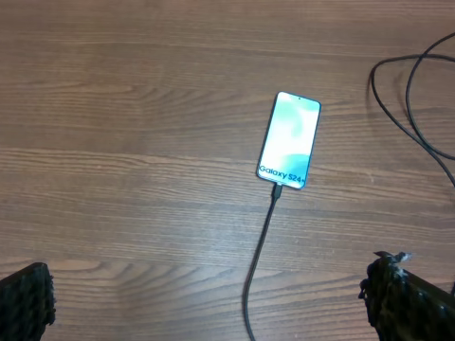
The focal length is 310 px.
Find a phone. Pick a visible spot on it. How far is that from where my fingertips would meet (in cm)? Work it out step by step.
Where the fingertips would meet: at (197, 280), depth ≈ 9.5 cm
Phone: at (282, 167), depth ≈ 47.4 cm
Ahead = object depth - fingertip depth = 47.4 - 9.5 = 37.9 cm
Right of the fingertips ≈ 12.7 cm
Down from the fingertips ≈ -4.0 cm
Total distance = √(ahead² + right² + down²) = √(37.9² + 12.7² + (-4.0)²) = 40.2 cm
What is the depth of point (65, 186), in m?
0.457
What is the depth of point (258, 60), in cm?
54.4
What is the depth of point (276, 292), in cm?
42.5
